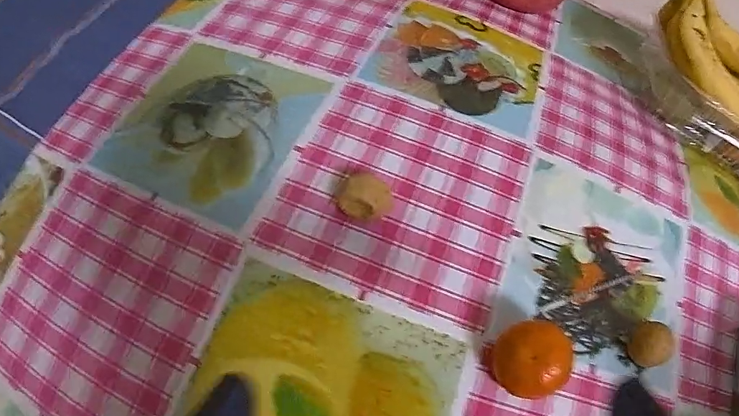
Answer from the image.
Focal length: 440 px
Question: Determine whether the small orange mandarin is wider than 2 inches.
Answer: no

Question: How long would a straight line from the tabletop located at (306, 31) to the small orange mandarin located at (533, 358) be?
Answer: ~9.9 inches

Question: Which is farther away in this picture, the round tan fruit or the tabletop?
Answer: the tabletop

